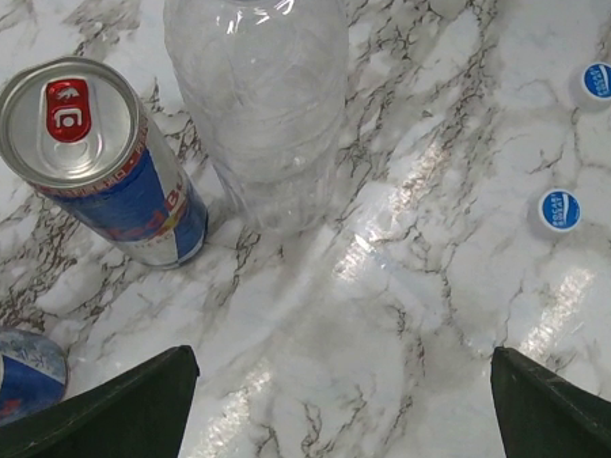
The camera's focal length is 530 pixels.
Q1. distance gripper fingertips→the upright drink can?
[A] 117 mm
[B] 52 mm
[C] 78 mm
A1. A

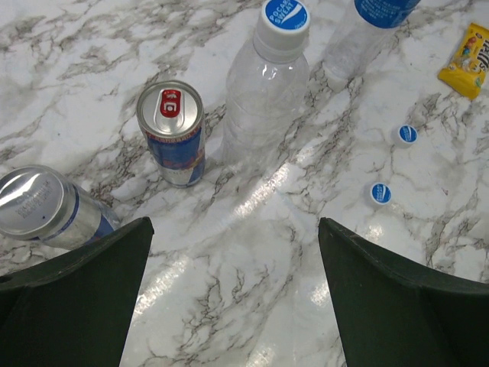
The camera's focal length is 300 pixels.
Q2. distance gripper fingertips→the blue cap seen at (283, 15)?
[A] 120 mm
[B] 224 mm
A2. A

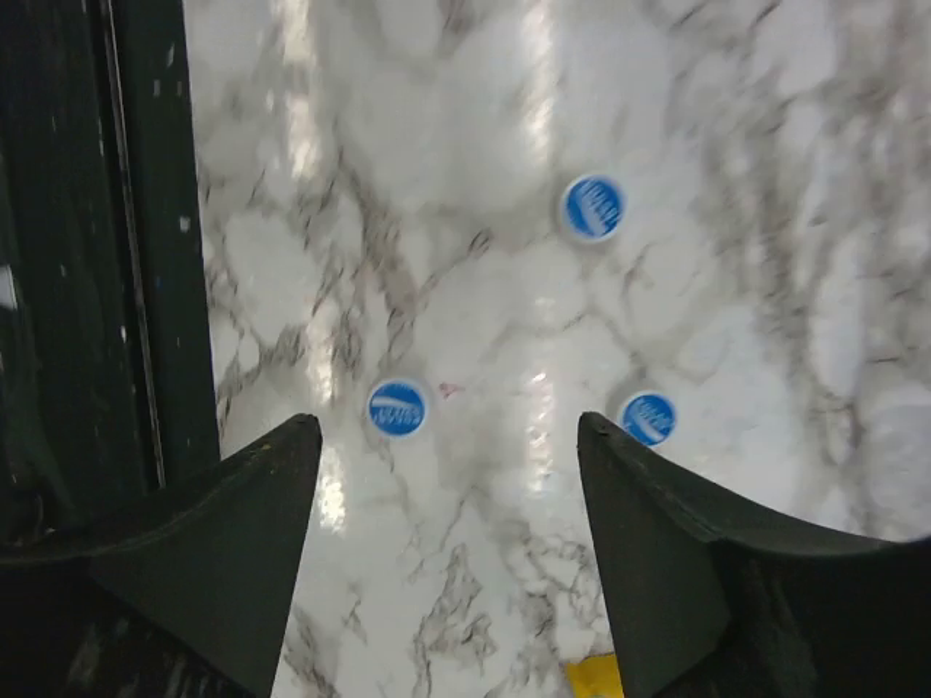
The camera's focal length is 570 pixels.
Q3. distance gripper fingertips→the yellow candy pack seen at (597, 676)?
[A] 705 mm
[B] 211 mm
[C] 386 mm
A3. B

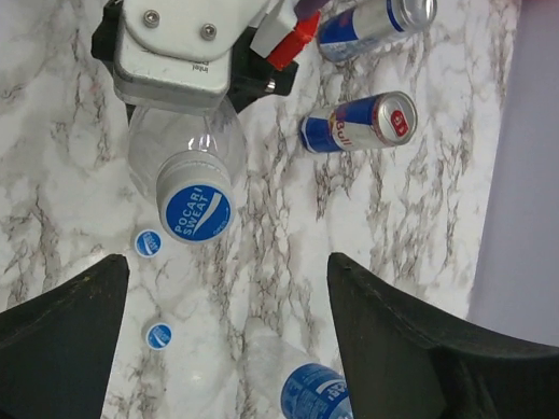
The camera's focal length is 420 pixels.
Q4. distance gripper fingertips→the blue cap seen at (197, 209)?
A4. 24 mm

